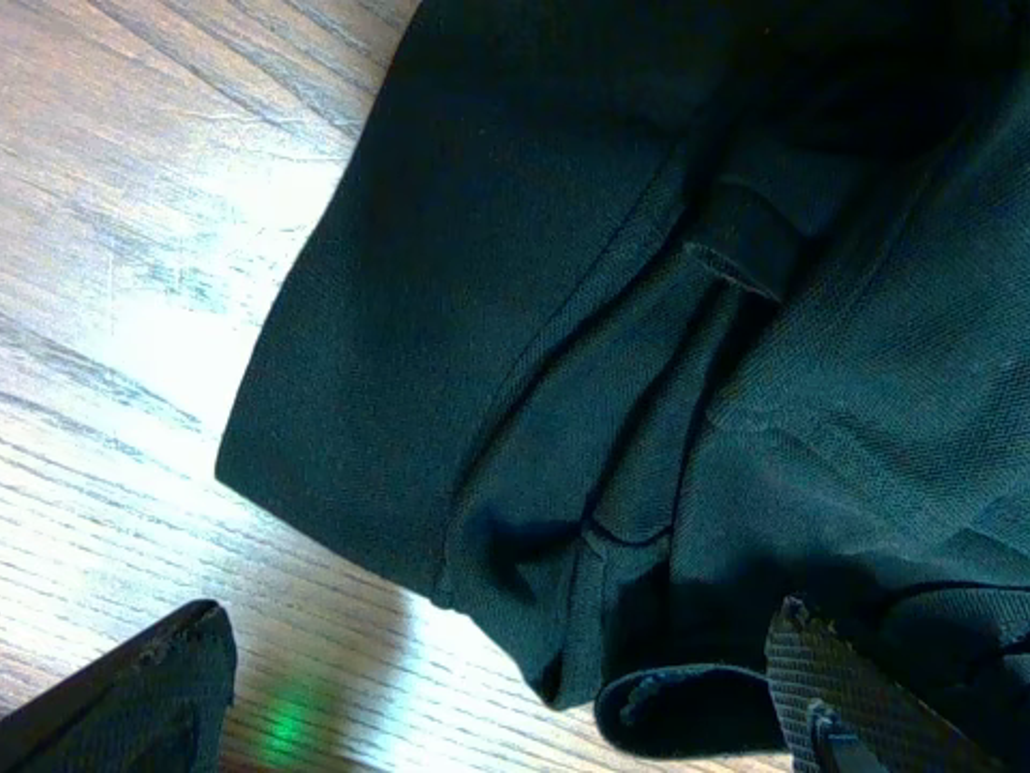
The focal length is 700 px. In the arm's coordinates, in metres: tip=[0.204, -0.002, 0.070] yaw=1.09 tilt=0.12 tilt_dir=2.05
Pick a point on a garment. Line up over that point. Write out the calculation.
Garment: pixel (719, 351)
Where the gripper would land: (478, 422)
Gap right in the image: about 0.051 m
Gap up in the image: about 0.021 m
Image right, in the arm's axes = (cos(yaw), sin(yaw)) = (cos(1.09), sin(1.09)) = (0.462, 0.887)
Image up, in the arm's axes = (-sin(yaw), cos(yaw)) = (-0.887, 0.462)
Move = gap right * image right + gap up * image up = 0.051 * (0.462, 0.887) + 0.021 * (-0.887, 0.462) = (0.005, 0.055) m
New position = tip + move = (0.204, -0.002) + (0.005, 0.055) = (0.209, 0.053) m
Length of the move = sqrt(0.005^2 + 0.055^2) = 0.055 m
Lined up before the move (within 0.02 m)? 0.055 >= 0.02, so no
